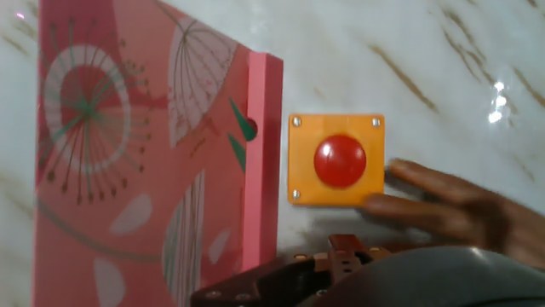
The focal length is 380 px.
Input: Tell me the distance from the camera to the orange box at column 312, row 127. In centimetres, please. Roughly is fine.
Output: 31
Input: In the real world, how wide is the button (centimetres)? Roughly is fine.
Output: 4
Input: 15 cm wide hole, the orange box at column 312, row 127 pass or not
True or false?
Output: True
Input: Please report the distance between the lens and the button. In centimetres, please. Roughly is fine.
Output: 30
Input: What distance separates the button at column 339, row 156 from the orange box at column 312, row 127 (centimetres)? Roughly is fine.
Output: 3
